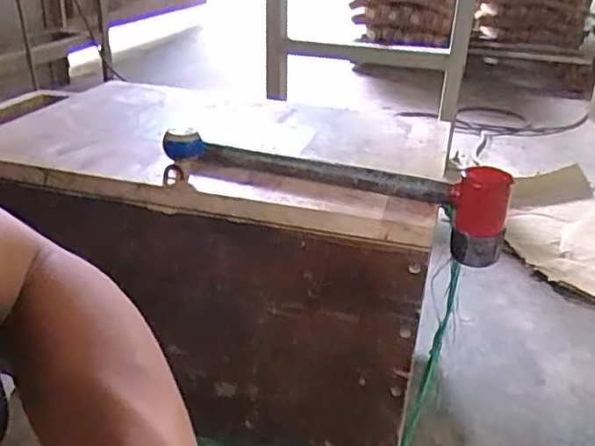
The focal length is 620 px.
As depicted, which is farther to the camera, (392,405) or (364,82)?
(364,82)

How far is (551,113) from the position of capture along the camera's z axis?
214.5 centimetres

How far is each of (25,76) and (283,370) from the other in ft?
5.31

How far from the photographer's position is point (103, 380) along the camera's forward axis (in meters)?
0.28

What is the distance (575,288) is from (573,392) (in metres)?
0.27

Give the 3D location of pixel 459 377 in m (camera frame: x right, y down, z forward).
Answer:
(0.219, 0.209, 0.834)

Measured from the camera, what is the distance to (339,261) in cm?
56.3

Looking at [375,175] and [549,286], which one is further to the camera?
[549,286]

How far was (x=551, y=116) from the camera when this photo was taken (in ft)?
6.97

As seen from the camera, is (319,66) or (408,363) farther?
(319,66)

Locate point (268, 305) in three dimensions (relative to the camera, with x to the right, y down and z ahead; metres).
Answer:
(-0.028, 0.080, 0.598)

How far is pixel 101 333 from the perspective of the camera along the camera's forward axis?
0.30 metres

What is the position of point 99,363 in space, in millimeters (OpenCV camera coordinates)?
(-91, 65, 286)

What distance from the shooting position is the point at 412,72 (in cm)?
244.8

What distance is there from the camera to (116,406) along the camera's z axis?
0.27 meters

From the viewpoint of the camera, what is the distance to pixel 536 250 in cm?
119.9

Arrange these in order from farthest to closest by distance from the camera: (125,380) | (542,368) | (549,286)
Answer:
(549,286)
(542,368)
(125,380)

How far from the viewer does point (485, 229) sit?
1.790 feet

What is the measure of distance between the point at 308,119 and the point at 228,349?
1.166 ft

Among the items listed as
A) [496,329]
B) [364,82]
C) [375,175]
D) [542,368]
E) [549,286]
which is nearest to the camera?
[375,175]

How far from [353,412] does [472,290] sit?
484 mm

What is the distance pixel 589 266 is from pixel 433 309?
1.908 ft

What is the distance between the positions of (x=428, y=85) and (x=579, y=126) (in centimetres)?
53.2
